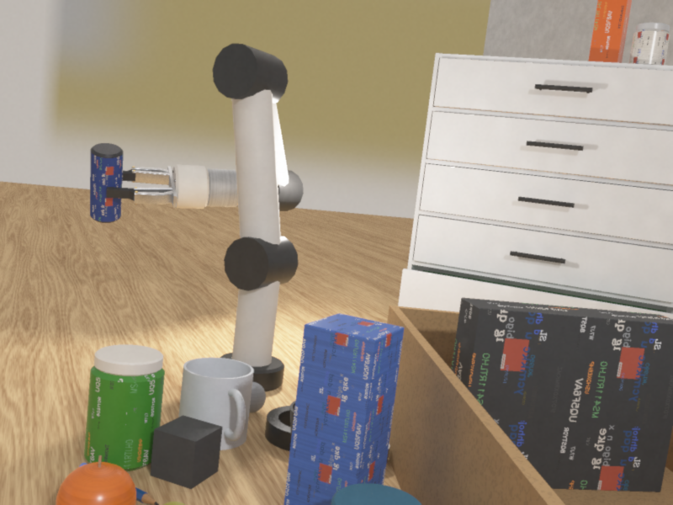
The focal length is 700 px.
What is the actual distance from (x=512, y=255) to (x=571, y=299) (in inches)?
6.77

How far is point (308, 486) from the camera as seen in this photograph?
63.5cm

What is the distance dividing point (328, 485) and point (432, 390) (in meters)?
0.145

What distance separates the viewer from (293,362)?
4.074 feet

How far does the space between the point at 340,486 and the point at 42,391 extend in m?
0.531

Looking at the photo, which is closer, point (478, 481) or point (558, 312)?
point (478, 481)

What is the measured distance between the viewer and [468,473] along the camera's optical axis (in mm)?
563

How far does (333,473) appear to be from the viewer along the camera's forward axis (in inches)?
24.53

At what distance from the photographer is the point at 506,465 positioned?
1.588 feet

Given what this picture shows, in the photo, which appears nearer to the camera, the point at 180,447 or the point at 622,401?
the point at 180,447

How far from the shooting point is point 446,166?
1718 mm

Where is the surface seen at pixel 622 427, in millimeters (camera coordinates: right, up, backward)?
(343, -211, -837)

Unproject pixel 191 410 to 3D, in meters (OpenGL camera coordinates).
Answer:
(-0.174, -0.189, -0.835)

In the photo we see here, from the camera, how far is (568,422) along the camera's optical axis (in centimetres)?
82.4

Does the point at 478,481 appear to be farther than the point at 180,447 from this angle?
No

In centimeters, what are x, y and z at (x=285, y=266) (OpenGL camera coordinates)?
(-7.8, -2.1, -106.8)

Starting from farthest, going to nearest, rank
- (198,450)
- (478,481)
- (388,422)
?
(198,450)
(388,422)
(478,481)

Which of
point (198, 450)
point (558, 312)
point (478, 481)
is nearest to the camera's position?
point (478, 481)

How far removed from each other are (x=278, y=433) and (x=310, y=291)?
1087 mm

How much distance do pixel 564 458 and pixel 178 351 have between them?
68.1 cm

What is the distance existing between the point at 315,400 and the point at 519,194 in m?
1.159

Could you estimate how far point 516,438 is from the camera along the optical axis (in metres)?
0.815

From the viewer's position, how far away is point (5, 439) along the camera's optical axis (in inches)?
31.43
